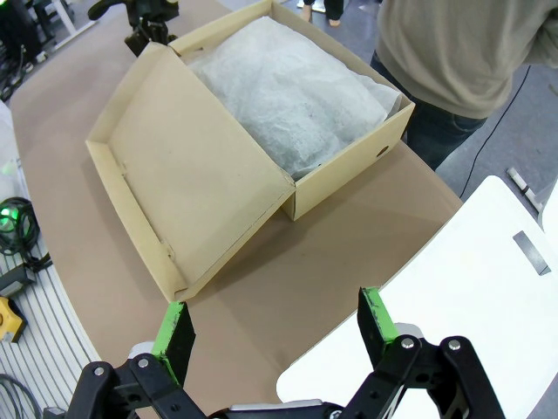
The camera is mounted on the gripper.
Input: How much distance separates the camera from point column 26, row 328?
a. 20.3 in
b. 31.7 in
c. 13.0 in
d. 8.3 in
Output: a.
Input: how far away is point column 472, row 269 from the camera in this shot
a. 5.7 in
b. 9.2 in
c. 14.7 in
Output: c.
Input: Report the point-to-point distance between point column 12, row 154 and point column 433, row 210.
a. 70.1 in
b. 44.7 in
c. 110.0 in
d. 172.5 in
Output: b.
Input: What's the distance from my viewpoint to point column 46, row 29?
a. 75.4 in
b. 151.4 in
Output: a.
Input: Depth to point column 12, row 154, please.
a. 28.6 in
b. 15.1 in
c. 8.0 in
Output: a.
